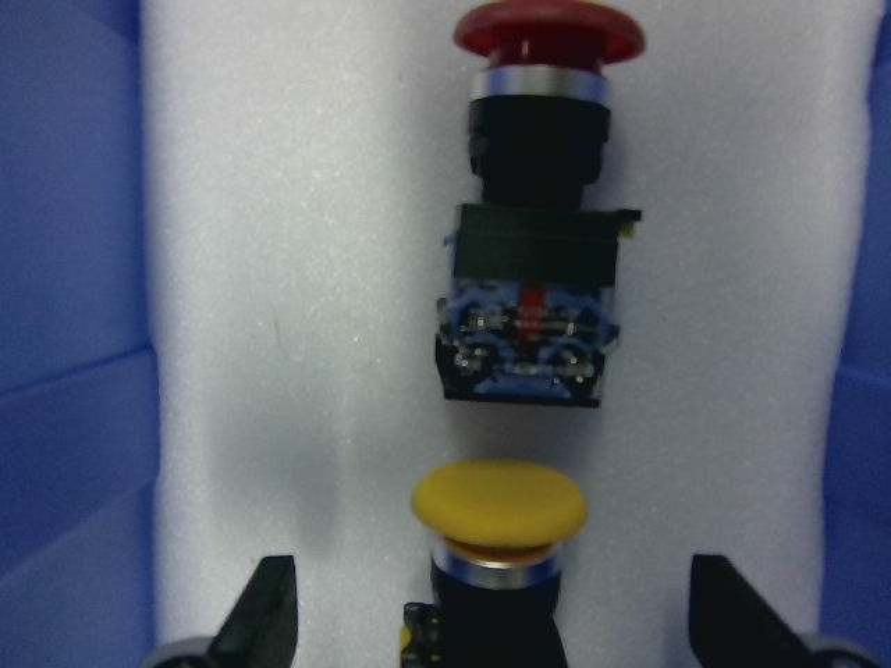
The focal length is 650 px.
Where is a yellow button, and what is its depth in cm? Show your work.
Position in the image: (481, 501)
Endpoints: (412, 503), (585, 503)
Size in the image = 585 - 412 = 173 px
Physical size ~ 3.9 cm
Depth = focal length * physical size / size in the image = 650 * 3.9 / 173 = 14.7 cm
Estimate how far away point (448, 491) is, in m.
0.145
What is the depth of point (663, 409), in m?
0.162
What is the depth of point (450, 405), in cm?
16.2
